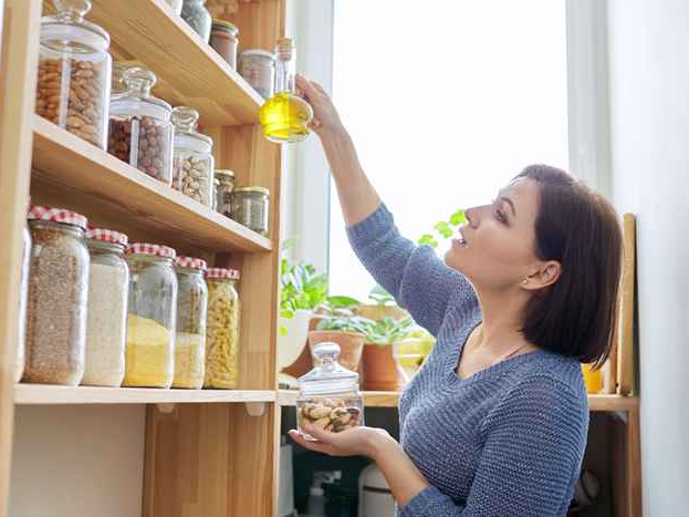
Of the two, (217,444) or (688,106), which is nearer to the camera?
(688,106)

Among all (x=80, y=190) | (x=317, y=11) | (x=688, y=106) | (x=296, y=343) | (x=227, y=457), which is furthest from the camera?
(x=317, y=11)

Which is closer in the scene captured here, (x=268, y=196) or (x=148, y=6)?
(x=148, y=6)

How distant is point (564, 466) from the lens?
111 centimetres

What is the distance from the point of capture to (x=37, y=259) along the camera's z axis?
35.6 inches

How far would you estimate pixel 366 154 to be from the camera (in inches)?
93.3

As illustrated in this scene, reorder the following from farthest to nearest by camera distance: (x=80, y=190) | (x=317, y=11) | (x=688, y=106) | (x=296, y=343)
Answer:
(x=317, y=11)
(x=296, y=343)
(x=80, y=190)
(x=688, y=106)

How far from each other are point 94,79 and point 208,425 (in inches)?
29.6

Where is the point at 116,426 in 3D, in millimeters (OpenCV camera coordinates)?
(-401, 296, 1446)

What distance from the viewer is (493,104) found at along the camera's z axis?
7.54ft

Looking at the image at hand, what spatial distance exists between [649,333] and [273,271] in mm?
668

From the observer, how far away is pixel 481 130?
229 cm

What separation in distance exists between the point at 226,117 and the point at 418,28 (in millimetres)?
1046

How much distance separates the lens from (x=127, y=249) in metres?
1.15

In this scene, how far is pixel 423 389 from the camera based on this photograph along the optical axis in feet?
4.51

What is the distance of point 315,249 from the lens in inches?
91.7

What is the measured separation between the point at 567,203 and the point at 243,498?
774mm

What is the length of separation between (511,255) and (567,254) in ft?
0.28

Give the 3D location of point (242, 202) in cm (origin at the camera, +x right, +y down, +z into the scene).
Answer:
(-18, -10, 146)

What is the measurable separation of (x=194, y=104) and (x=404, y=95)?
3.38ft

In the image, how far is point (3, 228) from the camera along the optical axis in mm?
780

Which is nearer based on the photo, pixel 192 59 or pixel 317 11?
pixel 192 59

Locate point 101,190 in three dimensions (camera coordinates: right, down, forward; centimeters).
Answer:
(-33, -9, 113)
